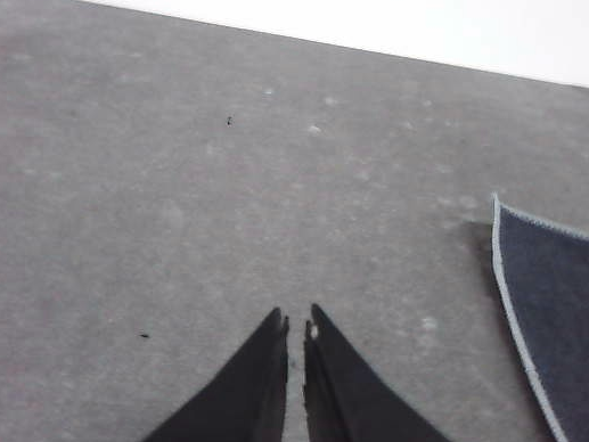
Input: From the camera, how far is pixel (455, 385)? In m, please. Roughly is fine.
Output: 0.26m
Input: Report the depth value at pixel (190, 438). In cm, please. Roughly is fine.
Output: 7cm
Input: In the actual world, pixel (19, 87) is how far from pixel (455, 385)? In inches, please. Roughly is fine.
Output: 17in
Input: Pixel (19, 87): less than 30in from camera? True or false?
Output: true
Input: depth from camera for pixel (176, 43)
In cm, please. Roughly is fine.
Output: 61cm
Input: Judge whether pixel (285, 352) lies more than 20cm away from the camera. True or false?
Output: false
